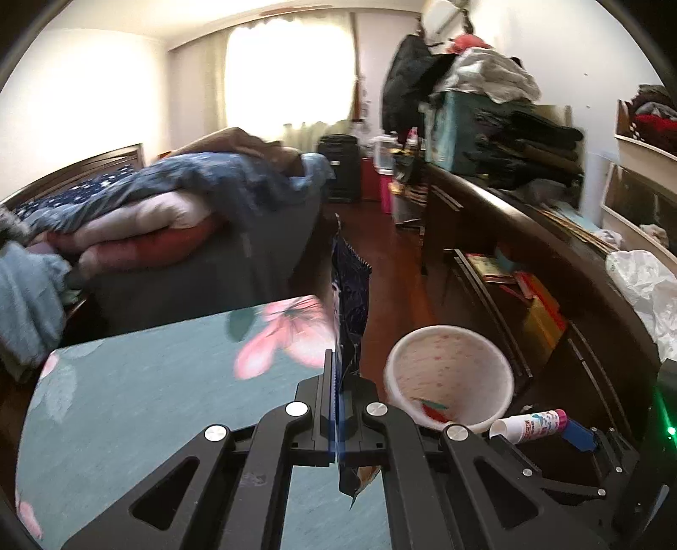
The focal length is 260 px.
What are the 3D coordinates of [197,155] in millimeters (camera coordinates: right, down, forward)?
(-320, -318, 487)

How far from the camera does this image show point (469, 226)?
824mm

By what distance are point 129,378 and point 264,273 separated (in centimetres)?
58.3

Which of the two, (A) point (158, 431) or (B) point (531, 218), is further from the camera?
(B) point (531, 218)

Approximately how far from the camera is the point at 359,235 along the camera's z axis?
197.6 centimetres

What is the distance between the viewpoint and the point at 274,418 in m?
0.072

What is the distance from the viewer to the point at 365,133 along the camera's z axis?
253.2cm

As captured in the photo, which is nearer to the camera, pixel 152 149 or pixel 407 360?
pixel 407 360

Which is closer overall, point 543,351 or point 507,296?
point 543,351

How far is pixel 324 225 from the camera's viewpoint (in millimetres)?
2139

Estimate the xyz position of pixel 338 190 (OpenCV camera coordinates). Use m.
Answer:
(0.052, -1.055, 2.592)

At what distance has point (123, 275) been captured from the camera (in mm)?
544

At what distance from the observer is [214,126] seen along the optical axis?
98.13 inches

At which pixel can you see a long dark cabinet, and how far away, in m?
(529,254), 0.424 m

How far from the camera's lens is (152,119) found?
79.62 inches

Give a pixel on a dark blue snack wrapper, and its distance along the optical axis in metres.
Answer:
[349, 305], 0.096 metres

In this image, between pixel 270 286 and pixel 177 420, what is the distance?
673 millimetres

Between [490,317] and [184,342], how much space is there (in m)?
0.699

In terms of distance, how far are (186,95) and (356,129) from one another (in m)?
2.279
